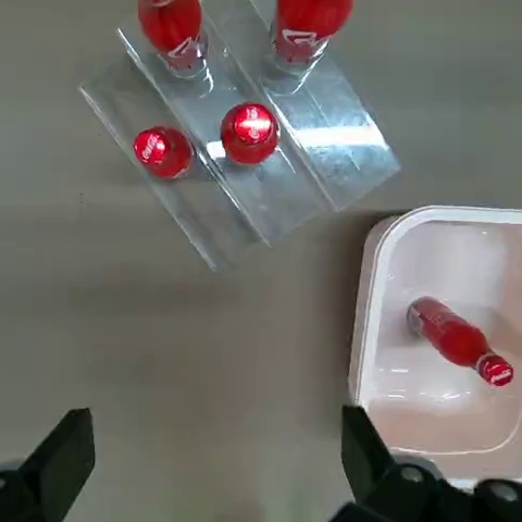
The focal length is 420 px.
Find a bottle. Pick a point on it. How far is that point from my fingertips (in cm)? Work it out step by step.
Where the fingertips would meet: pixel (220, 410), depth ≈ 15.6 cm
Bottle: pixel (461, 343), depth ≈ 47.8 cm
Ahead = object depth - fingertip depth = 47.8 - 15.6 = 32.2 cm
Right of the fingertips ≈ 25.7 cm
Down from the fingertips ≈ 3.7 cm
Total distance = √(ahead² + right² + down²) = √(32.2² + 25.7² + 3.7²) = 41.4 cm
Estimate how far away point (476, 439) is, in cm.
55.9
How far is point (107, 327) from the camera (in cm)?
61.1
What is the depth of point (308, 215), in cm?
54.9
